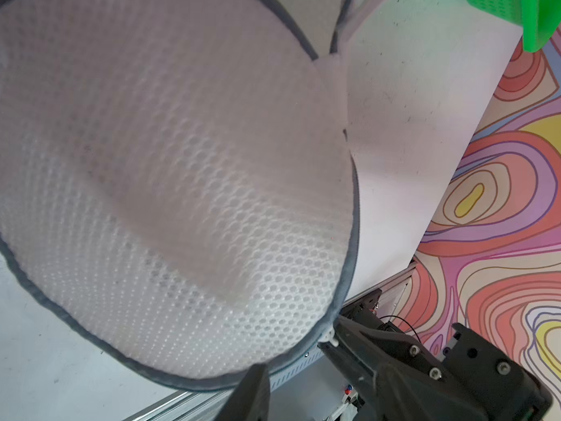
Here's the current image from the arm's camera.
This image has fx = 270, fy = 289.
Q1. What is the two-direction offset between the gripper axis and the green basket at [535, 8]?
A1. 191 mm right; 142 mm up

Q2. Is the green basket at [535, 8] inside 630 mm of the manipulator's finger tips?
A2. yes

